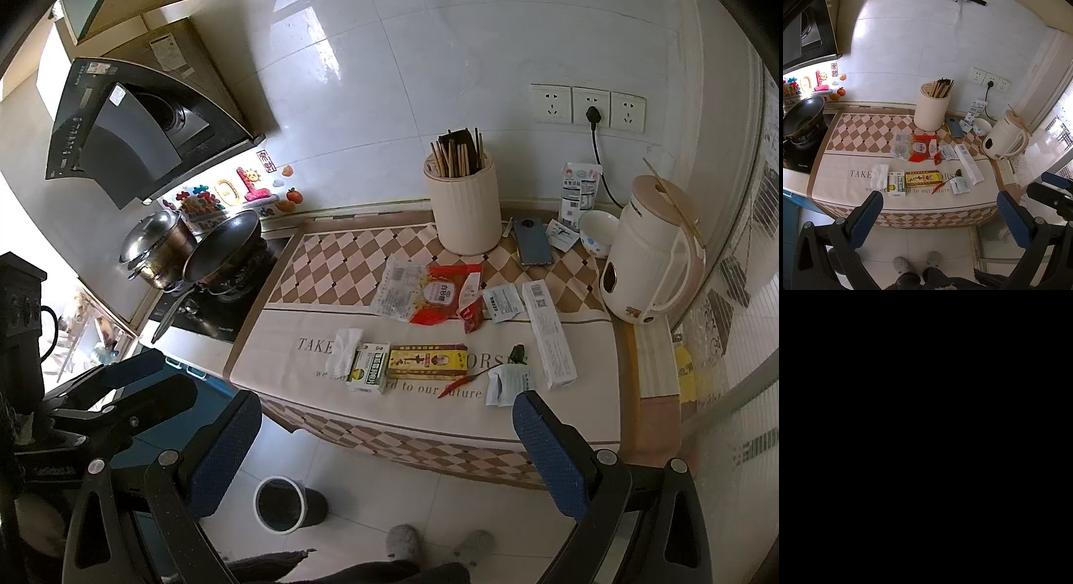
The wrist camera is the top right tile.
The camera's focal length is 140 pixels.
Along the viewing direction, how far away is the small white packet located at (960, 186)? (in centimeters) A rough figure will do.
53

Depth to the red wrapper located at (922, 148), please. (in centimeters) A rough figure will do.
64

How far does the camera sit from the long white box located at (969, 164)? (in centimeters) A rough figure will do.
59

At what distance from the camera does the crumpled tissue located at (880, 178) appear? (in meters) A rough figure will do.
0.49

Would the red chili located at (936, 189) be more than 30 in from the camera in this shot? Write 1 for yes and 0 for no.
0

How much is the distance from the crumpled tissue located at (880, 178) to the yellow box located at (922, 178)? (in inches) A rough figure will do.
7

